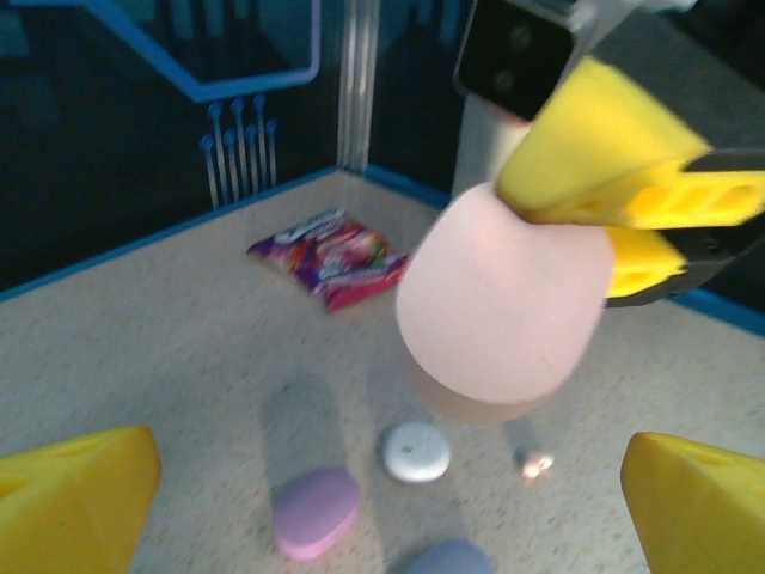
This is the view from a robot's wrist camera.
how wide is the lilac charging case seen at x=317, y=511, more than 1in?
Yes.
